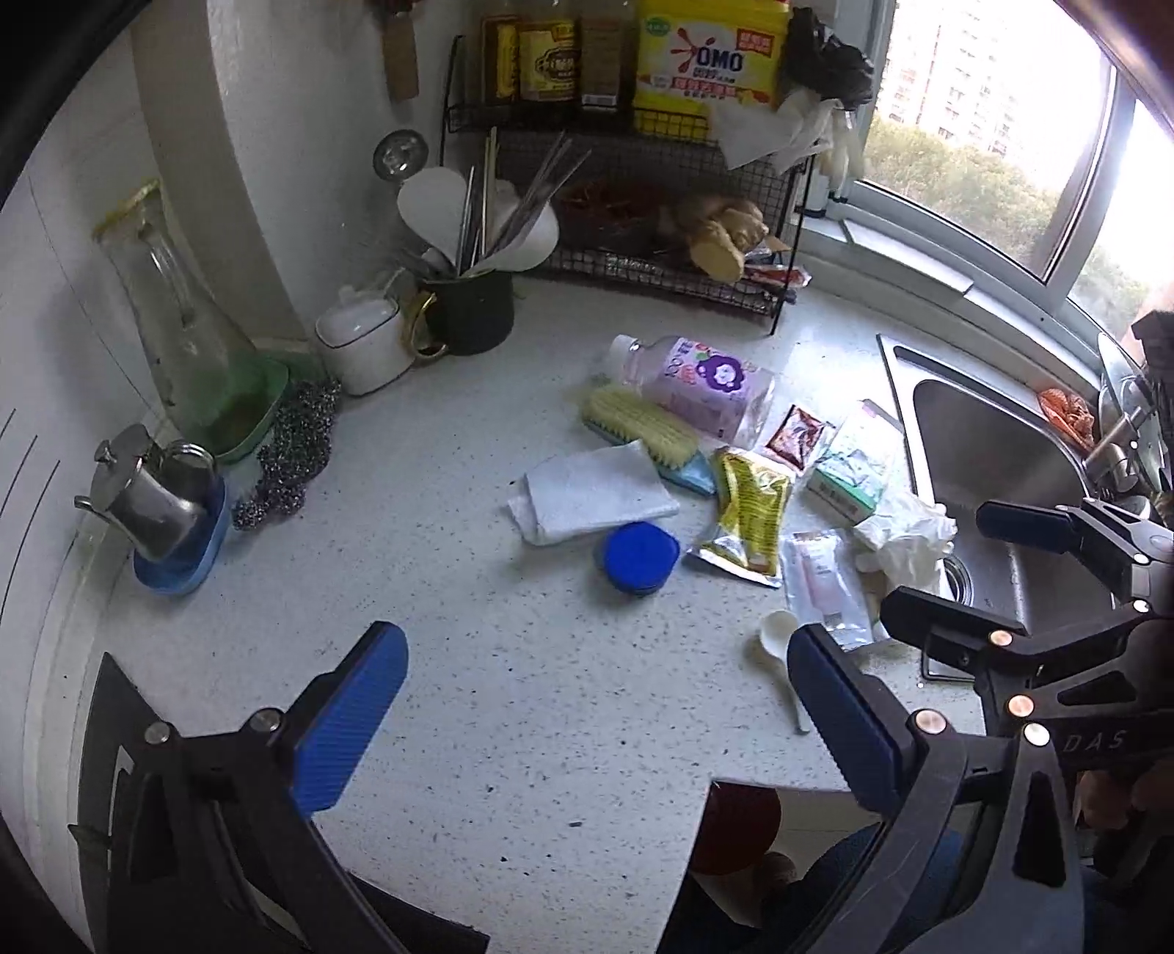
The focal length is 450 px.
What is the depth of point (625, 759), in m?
0.215
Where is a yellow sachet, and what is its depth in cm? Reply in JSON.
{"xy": [748, 509], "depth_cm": 29.3}
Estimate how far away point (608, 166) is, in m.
0.408
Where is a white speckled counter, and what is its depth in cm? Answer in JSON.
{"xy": [478, 660], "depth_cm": 24.3}
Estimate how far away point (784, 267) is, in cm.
39.0
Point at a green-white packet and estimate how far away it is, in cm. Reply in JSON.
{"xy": [851, 461], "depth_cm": 29.7}
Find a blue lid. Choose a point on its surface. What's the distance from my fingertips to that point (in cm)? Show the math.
Where the fingertips would meet: pixel (592, 608), depth: about 13.1 cm
Blue lid: pixel (638, 557), depth: about 26.3 cm
Forward = object depth - fingertip depth = 26.3 - 13.1 = 13.2 cm
Right of the fingertips: about 2.7 cm
Down from the fingertips: about 0.4 cm
Distance = sqrt(forward^2 + right^2 + down^2) = sqrt(13.2^2 + 2.7^2 + 0.4^2) = 13.5 cm
